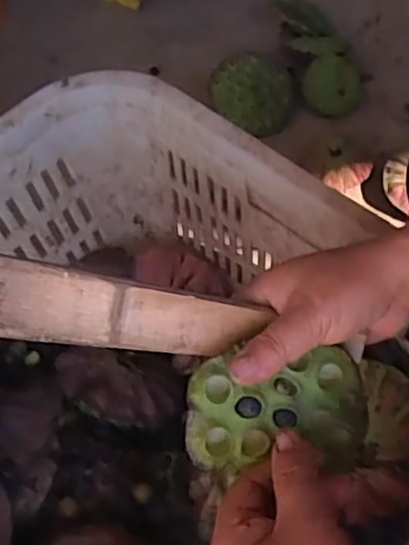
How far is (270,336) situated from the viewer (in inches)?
14.48

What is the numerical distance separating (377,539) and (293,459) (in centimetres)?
26.1

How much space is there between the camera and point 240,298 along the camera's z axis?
39.7 centimetres

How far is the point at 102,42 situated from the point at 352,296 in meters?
0.875

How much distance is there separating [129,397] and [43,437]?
0.271ft

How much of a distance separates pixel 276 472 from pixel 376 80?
2.794 feet

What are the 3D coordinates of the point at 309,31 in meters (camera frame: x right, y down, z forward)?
(0.175, -0.402, 1.044)

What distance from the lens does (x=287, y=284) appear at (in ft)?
1.267

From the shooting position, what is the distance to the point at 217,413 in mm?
379

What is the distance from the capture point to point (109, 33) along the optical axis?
3.621ft

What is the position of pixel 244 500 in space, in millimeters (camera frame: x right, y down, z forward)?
(21, 113, 340)

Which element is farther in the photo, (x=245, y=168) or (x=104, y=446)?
(x=104, y=446)

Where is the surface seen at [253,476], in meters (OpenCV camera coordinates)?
(0.027, 0.107, 0.356)

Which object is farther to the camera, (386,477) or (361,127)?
(361,127)

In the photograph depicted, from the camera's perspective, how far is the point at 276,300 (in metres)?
0.389

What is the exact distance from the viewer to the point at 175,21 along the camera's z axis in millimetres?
1130

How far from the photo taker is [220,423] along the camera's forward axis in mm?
378

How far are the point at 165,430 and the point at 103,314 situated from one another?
11.30 inches

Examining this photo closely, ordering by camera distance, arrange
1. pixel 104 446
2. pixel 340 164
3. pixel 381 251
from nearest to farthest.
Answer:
pixel 381 251
pixel 104 446
pixel 340 164

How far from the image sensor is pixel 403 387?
0.547 meters

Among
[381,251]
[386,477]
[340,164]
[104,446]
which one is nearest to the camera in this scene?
[381,251]

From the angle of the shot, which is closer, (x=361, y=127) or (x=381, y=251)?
(x=381, y=251)

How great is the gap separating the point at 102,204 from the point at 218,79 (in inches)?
13.80
